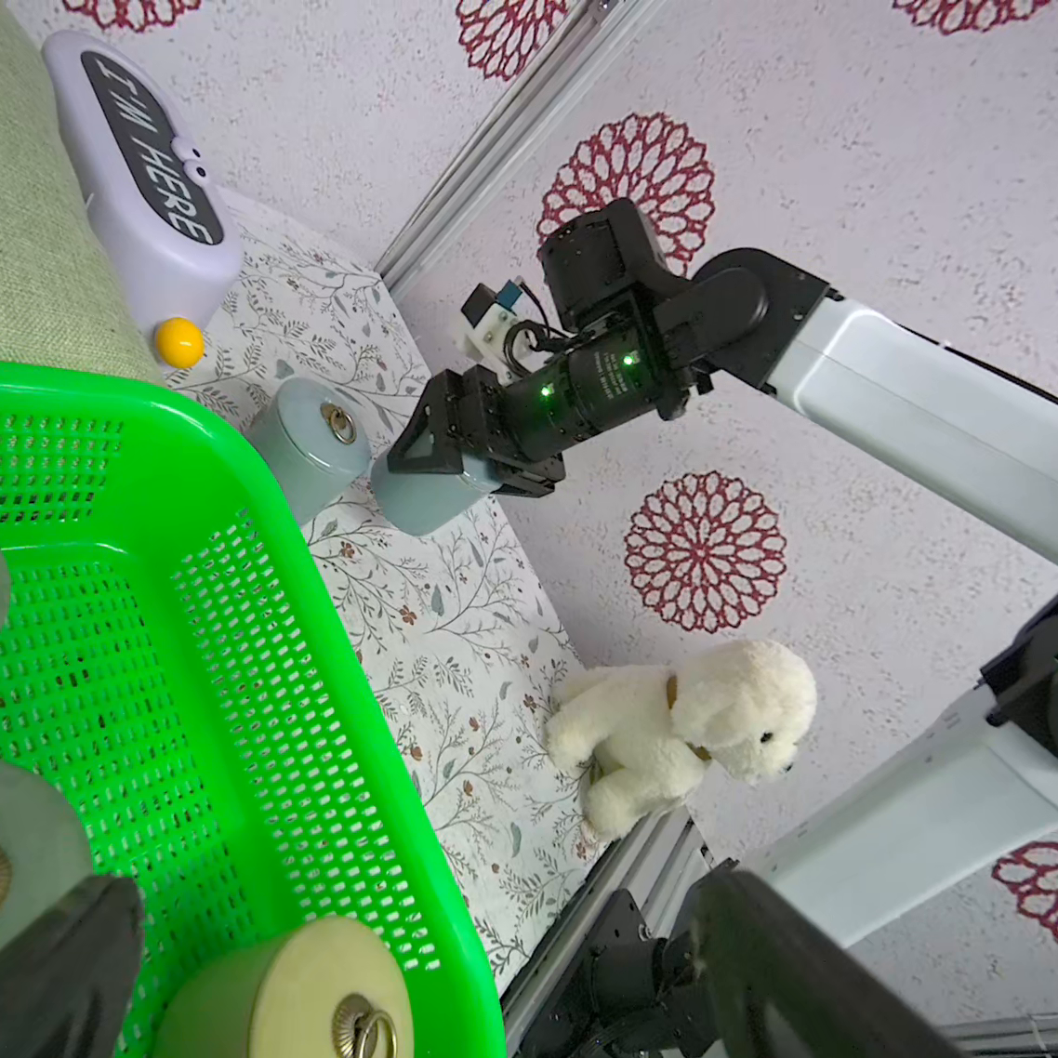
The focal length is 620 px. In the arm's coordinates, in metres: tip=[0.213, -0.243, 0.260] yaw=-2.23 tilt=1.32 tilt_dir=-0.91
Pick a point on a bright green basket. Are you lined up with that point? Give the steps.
Bright green basket: at (166, 683)
Where the gripper would land if it went straight down: (52, 1032)
Gap right in the picture ~ 0.027 m
Gap up in the picture ~ 0.160 m
Picture right, in the arm's axes = (cos(yaw), sin(yaw)) = (cos(-2.23), sin(-2.23)) = (-0.612, -0.790)
Picture up, in the arm's axes = (-sin(yaw), cos(yaw)) = (0.790, -0.612)
Move = gap right * picture right + gap up * picture up = 0.027 * (-0.612, -0.790) + 0.160 * (0.790, -0.612) = (0.110, -0.119) m
Target = tip + move = (0.213, -0.243) + (0.110, -0.119) = (0.323, -0.362) m
Distance to move = sqrt(0.110**2 + (-0.119)**2) = 0.162 m
Lined up (within 0.02 m)? 0.162 >= 0.02, so no
